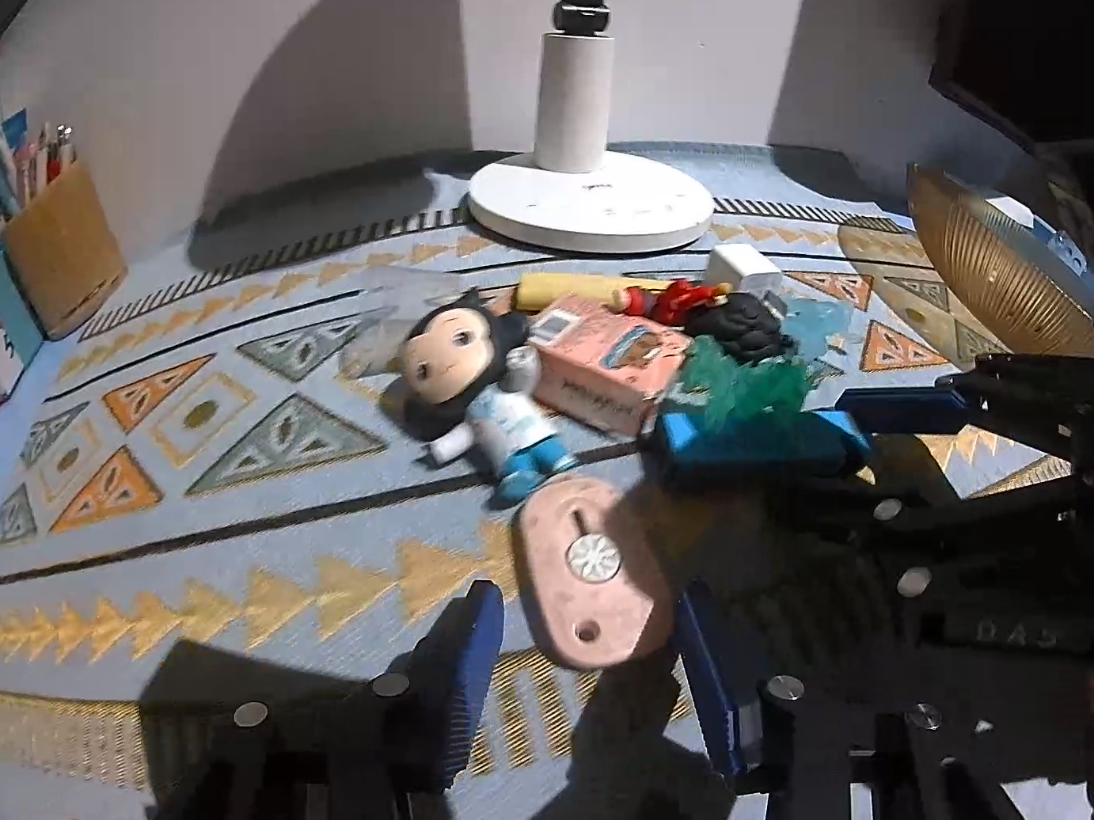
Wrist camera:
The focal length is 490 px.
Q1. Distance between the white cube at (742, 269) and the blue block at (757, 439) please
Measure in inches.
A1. 3.7 inches or so.

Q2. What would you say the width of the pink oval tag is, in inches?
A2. About 1.4 inches, judging by the image.

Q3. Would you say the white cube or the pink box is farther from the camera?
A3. The white cube is the farther one.

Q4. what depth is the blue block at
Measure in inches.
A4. 6.1 inches.

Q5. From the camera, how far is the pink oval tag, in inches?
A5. 5.0 inches from the camera.

